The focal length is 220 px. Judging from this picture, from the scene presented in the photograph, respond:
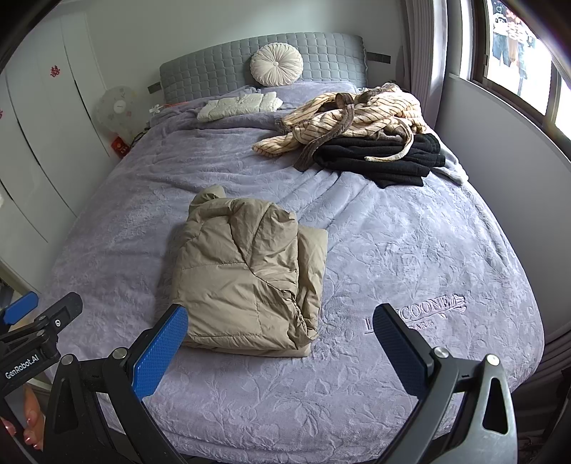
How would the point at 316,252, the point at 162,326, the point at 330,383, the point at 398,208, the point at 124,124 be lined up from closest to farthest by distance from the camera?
the point at 162,326, the point at 330,383, the point at 316,252, the point at 398,208, the point at 124,124

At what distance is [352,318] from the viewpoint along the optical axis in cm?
36.7

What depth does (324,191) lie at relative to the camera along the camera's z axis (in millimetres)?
597

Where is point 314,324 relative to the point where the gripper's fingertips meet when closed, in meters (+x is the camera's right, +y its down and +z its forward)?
(0.054, 0.092, 0.201)

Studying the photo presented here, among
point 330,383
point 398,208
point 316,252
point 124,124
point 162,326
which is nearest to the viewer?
point 162,326

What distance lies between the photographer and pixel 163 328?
0.09 metres

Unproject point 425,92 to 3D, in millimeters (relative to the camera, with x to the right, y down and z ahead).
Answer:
(873, -899, 866)

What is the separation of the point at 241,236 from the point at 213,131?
2.950 feet

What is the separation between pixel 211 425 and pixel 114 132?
7.548 ft

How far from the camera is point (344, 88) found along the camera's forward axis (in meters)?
1.20

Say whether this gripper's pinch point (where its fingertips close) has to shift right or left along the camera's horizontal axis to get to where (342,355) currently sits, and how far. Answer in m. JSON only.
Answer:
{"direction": "right", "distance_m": 0.102}

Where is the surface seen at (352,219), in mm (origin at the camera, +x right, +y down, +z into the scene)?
(175, -56, 512)

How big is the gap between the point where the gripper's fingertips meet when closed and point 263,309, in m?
0.22

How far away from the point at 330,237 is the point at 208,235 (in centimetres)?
26.0

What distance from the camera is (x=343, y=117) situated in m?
0.63

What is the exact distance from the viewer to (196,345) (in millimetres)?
330

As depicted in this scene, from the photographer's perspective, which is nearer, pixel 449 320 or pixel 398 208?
pixel 449 320

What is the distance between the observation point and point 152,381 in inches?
2.71

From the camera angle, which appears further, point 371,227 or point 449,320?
point 371,227

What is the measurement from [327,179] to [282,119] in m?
0.40

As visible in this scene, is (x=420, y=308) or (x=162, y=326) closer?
(x=162, y=326)

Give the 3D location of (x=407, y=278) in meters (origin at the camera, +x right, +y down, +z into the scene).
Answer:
(0.265, 0.074, 0.402)

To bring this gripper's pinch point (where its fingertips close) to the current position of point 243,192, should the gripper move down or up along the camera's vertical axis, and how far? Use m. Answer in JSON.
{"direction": "up", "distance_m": 0.185}

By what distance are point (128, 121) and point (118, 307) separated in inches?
79.02

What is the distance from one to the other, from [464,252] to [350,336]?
0.38m

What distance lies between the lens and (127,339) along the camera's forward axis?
36.1cm

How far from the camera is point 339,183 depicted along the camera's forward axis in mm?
600
